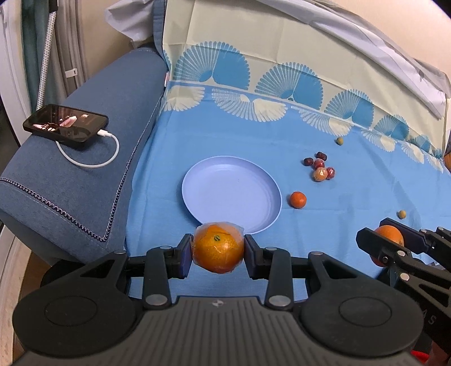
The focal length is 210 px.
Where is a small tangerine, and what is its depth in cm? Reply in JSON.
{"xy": [298, 199], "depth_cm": 42.3}
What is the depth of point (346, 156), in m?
0.590
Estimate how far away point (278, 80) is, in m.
0.665
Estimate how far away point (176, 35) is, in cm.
55.5
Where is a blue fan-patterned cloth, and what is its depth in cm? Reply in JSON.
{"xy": [352, 197], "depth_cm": 47.8}
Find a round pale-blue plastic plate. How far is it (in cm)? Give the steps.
Location: (214, 194)
Endpoints: (182, 181), (282, 205)
Size in the image = √((282 − 182)² + (205 − 181)²) = 103 px
Physical size ≈ 20.2 cm
Depth = focal length × physical size ÷ size in the image = 210 × 20.2 ÷ 103 = 41.2 cm
